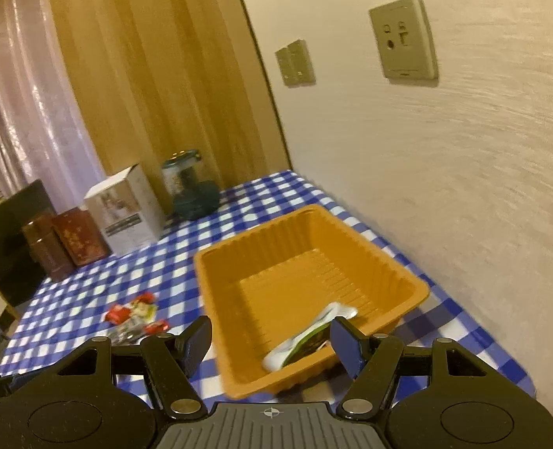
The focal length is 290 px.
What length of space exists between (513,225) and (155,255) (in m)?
0.650

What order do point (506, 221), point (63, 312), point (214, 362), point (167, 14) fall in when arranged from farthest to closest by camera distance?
point (167, 14) → point (63, 312) → point (214, 362) → point (506, 221)

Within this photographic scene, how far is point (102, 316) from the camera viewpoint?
0.479 metres

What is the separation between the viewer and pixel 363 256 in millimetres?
352

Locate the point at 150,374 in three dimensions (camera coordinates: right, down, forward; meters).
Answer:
(-0.034, 0.039, 0.065)

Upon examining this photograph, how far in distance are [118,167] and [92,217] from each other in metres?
0.158

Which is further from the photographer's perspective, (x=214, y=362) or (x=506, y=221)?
(x=214, y=362)

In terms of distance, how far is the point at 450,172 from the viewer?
25.8 cm

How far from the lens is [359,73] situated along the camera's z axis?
34.5 centimetres

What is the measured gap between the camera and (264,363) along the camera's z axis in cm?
29.3

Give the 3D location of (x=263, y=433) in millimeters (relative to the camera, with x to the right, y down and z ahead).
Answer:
(-2, 40, 46)

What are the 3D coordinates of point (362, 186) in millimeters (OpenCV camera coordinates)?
(143, -65, 475)

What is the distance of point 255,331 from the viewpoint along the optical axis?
35.8cm

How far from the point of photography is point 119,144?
27.46 inches

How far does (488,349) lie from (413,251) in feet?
0.583

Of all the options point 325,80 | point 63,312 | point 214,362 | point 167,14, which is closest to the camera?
point 214,362

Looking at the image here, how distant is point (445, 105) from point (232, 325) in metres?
0.336

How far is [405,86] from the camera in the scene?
10.70 inches

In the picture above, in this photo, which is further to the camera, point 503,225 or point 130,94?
point 130,94

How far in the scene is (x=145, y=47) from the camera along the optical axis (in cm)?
61.4

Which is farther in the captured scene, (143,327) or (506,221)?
(143,327)

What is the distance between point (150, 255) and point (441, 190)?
23.48 inches

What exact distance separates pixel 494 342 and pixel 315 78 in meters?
0.482
